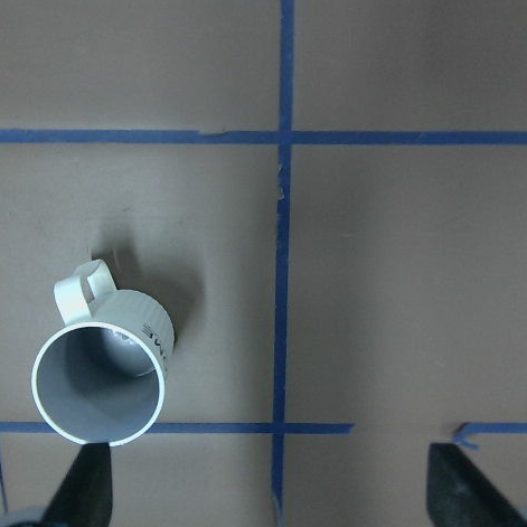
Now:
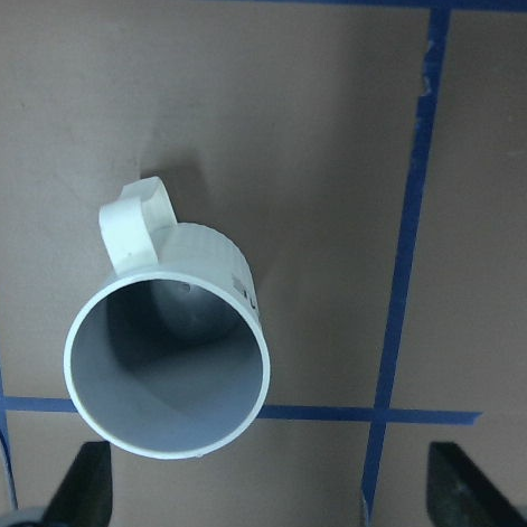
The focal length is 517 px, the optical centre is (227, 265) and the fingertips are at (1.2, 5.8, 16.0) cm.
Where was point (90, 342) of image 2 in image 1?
[51, 371]
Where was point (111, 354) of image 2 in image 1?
[68, 380]
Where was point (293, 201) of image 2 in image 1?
[199, 273]
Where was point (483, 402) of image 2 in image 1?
[354, 415]
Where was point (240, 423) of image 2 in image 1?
[146, 423]
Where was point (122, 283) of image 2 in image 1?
[66, 330]
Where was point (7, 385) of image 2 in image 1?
out of view
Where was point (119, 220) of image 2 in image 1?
[66, 290]
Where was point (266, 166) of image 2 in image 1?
[178, 249]
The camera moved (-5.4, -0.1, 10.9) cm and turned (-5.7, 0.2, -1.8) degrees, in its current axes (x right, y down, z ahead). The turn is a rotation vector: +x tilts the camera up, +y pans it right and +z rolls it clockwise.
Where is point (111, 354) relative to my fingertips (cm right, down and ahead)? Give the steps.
Same point in image 1: (68, 380)
Lens distortion: small
With the camera's turn undone = (68, 380) rotated by (5.7, -0.2, 1.8) degrees = (66, 322)
Disparity in x = 66 - 111 = -45 px
Pixels from centre = 66 - 227 = -161 px
Depth = (focal length · move right - pixels from centre · move ahead) / disparity = (517 · (-5.4) - (-161) · 10.9) / (-45) = (-2791.8 - (-1754.9)) / (-45) = -1036.9 / (-45) = 23.0 cm
Right of the camera = (x - centre x) · depth / focal length = (111 - 227) · 23.0 / 517 = -5.2 cm
Down from the camera = (y - centre y) · depth / focal length = (354 - 265) · 23.0 / 517 = 4.0 cm
From the fingertips = (right, down, depth) - fingertips = (-5.2, 4.0, 23.0) - (1.2, 5.8, 16.0) = (-6.4, -1.8, 7.0) cm
If I closed now, would that point be between the fingertips? no
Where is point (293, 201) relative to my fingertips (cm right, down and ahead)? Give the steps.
Same point in image 1: (199, 273)
Lens distortion: small
With the camera's turn undone = (199, 273) rotated by (5.7, -0.2, 1.8) degrees = (198, 221)
Disparity in x = 198 - 293 = -95 px
Pixels from centre = 198 - 227 = -29 px
Depth = (focal length · move right - pixels from centre · move ahead) / disparity = (517 · (-5.4) - (-29) · 10.9) / (-95) = (-2791.8 - (-316.1)) / (-95) = -2475.7 / (-95) = 26.1 cm
Right of the camera = (x - centre x) · depth / focal length = (293 - 227) · 26.1 / 517 = 3.3 cm
Down from the camera = (y - centre y) · depth / focal length = (201 - 265) · 26.1 / 517 = -3.2 cm
From the fingertips = (right, down, depth) - fingertips = (3.3, -3.2, 26.1) - (1.2, 5.8, 16.0) = (2.1, -9.0, 10.1) cm
If I closed now, would that point be between the fingertips? no
